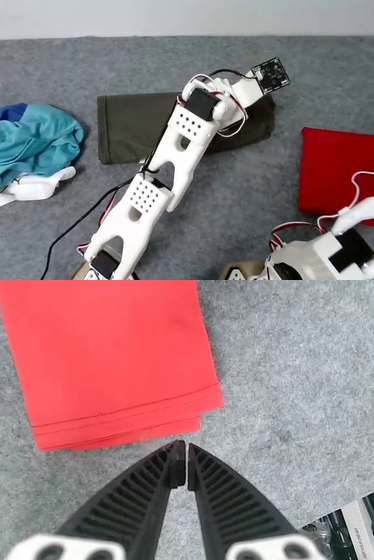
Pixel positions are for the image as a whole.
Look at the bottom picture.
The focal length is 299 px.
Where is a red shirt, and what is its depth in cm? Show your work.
Position in the image: (107, 334)
Endpoints: (11, 352), (201, 314)
Span in the image = sqrt((201 - 11)^2 + (352 - 314)^2) = 194 px
True span: about 14.6 cm
Depth = focal length * true span / span in the image = 299 * 14.6 / 194 = 22.5 cm
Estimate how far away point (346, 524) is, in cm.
117.8
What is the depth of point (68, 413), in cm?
23.4
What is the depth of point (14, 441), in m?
0.25
